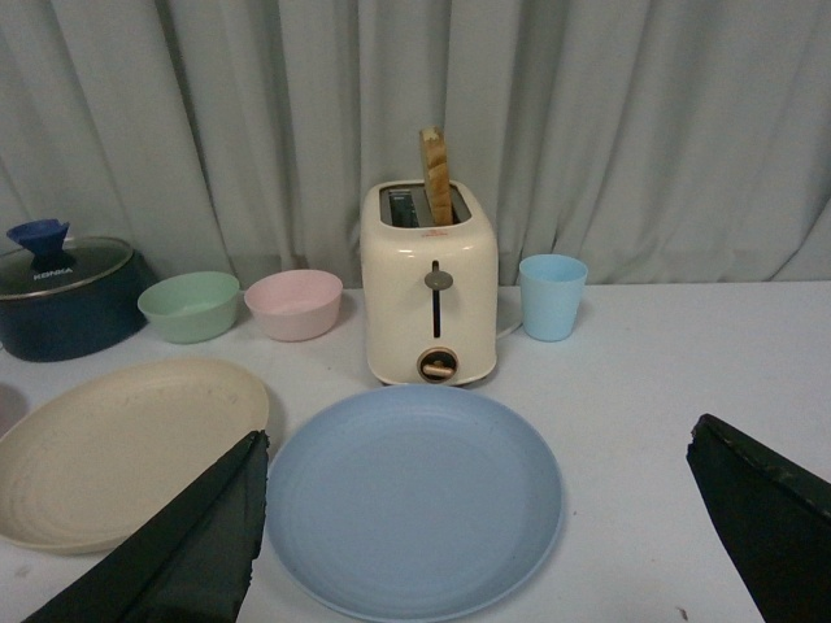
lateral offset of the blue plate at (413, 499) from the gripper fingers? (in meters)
left 0.011 m
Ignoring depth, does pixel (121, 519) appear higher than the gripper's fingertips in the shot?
no
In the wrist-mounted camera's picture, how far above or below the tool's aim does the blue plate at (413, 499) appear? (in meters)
down 0.257 m
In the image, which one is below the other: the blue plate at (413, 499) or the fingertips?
the blue plate at (413, 499)
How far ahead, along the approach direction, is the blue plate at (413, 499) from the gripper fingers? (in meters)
approximately 0.204 m
